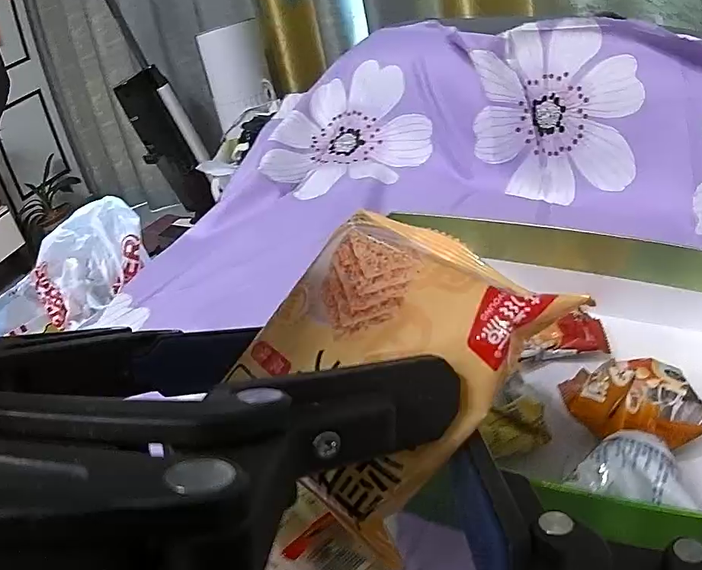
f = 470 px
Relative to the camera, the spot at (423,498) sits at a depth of 8.4 inches.
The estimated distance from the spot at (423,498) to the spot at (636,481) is 4.1 inches.
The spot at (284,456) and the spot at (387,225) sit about 3.3 inches from each other.
